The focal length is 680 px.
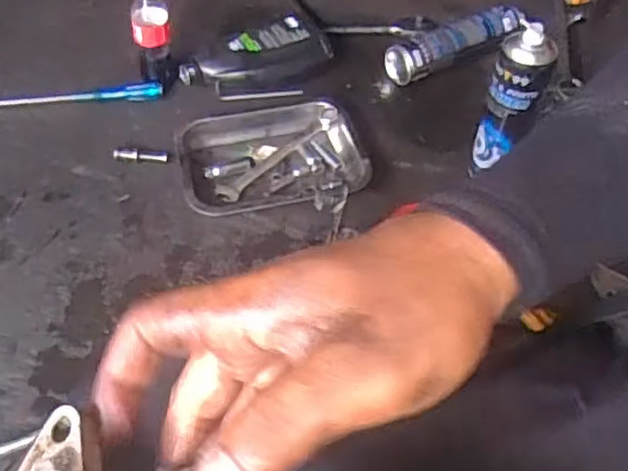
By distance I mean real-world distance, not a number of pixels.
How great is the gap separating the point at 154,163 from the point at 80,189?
109 mm

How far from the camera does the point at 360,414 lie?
0.222 metres

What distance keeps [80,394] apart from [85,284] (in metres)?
0.136

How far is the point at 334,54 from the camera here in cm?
109.8

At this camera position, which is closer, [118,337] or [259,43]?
[118,337]

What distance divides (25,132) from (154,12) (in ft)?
0.890

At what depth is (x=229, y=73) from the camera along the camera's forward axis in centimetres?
102.9

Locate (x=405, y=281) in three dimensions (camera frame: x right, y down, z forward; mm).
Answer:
(31, 15, 244)

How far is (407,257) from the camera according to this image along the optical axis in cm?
25.4

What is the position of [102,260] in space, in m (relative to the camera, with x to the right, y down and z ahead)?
(-0.271, 0.030, 0.864)

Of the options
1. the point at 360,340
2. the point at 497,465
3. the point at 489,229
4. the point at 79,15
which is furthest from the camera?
the point at 79,15

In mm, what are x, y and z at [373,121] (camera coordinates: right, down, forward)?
(90, -179, 1050)

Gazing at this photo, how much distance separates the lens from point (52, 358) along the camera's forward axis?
2.591 feet

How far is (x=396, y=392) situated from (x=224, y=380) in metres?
0.085

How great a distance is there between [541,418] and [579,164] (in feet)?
0.435

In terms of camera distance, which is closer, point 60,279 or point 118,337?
point 118,337

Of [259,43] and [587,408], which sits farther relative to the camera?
[259,43]

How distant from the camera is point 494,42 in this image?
1.082 metres

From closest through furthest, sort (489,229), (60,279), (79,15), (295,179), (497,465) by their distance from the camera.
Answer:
(489,229)
(497,465)
(60,279)
(295,179)
(79,15)

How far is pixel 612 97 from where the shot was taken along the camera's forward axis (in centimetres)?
33.2

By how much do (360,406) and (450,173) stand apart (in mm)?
811

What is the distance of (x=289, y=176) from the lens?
3.137 feet

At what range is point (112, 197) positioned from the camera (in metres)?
0.930
